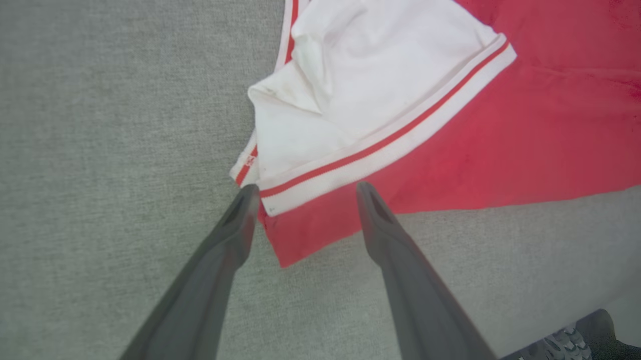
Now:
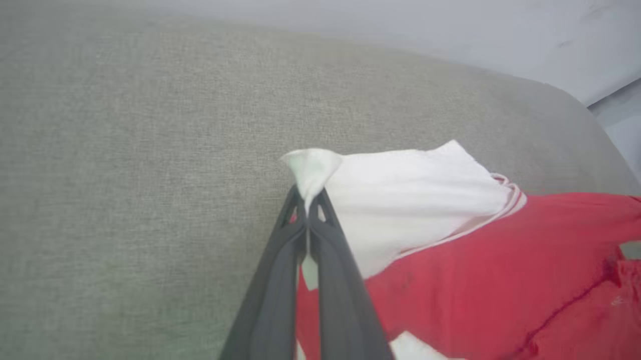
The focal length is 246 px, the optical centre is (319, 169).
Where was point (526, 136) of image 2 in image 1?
out of view
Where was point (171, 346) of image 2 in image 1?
[178, 153]
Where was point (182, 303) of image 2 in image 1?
[185, 111]
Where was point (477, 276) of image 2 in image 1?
[532, 105]
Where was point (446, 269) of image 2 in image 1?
[497, 93]
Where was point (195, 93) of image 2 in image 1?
out of view
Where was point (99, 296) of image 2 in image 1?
[91, 103]
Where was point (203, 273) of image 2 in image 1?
[204, 81]
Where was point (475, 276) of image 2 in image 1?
[530, 104]
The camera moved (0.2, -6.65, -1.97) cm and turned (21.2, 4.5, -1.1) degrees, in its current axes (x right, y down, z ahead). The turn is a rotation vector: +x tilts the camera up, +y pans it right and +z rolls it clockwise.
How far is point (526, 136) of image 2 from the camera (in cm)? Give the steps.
In image 1: out of view, so can't triangulate
Estimated depth ≈ 33.4 cm
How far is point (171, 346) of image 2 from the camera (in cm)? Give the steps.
In image 1: (178, 153)
Lens distortion: too large to triangulate
Estimated depth ≈ 13.5 cm
